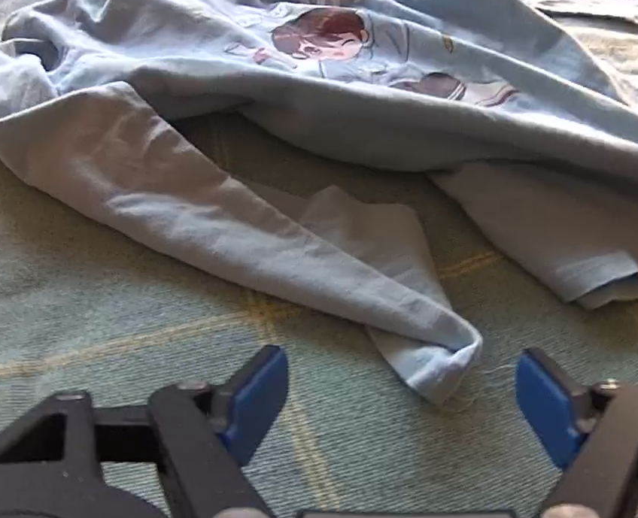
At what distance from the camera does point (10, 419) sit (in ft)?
0.634

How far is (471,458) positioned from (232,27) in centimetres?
28.4

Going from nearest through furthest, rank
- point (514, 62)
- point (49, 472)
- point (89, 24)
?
point (49, 472)
point (514, 62)
point (89, 24)

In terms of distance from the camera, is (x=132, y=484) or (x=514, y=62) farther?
(x=514, y=62)

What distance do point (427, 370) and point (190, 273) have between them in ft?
0.356

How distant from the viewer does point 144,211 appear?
0.242 meters

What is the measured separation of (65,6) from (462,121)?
0.306 m

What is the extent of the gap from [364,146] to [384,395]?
11.7cm

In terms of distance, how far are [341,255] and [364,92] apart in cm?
7.3

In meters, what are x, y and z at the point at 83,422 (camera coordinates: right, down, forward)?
(-0.042, 0.029, 0.090)

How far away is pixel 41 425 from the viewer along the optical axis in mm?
85

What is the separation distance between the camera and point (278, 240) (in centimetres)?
23.4

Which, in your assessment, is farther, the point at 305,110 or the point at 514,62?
the point at 514,62

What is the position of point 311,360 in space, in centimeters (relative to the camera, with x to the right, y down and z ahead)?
(-0.4, 3.9, 21.6)

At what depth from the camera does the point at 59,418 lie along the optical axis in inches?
3.54

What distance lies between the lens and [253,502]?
0.066m

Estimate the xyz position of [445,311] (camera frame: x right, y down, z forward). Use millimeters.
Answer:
(49, 21, 214)

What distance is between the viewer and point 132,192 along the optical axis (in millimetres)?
248

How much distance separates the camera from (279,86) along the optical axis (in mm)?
253

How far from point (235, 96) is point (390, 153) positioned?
0.084 m

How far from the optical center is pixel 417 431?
0.651 feet

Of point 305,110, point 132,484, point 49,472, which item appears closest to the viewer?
point 49,472

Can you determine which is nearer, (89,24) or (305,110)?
(305,110)
